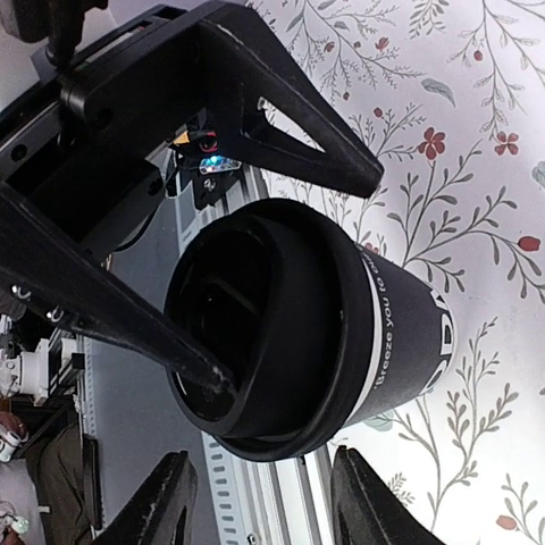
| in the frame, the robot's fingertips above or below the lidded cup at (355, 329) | Below. |
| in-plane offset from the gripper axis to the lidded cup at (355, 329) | 2.4 cm to the right and 3.2 cm up. |
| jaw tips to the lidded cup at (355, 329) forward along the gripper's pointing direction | 1.8 cm. |
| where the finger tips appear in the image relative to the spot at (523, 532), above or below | Above. |
